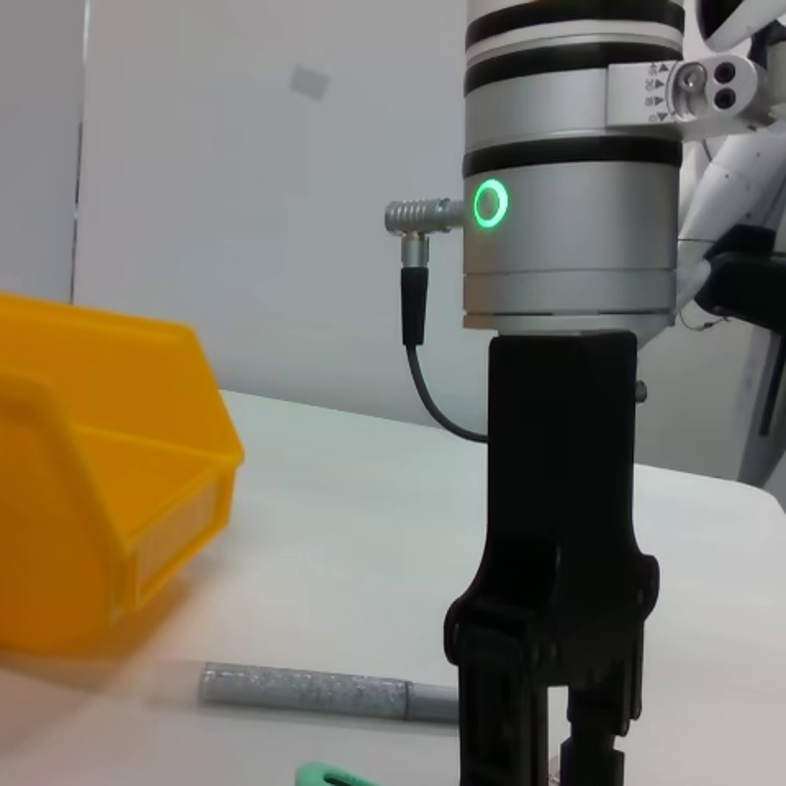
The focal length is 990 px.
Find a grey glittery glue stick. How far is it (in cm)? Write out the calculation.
Location: (326, 693)
Endpoints: (307, 712), (311, 672)
Size in the image = √((311 − 307)² + (712 − 672)²) = 40 px
Physical size ≈ 1.5 cm
Depth = focal length × physical size / size in the image = 990 × 1.5 / 40 = 37.1 cm
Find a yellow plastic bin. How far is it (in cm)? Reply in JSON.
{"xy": [9, 493], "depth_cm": 38.6}
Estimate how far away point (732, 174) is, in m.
1.757
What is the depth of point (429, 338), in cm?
85.0
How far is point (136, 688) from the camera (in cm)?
39.5
